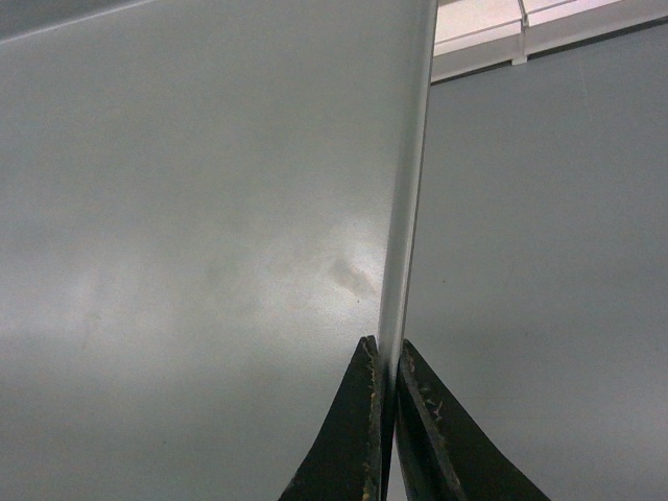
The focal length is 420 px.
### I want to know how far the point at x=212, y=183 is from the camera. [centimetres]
14.1

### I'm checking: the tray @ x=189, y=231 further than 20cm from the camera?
No

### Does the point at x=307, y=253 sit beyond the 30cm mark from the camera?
No

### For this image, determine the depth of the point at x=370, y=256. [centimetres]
11.3

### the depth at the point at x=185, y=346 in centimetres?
12.5

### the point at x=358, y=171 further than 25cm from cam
No

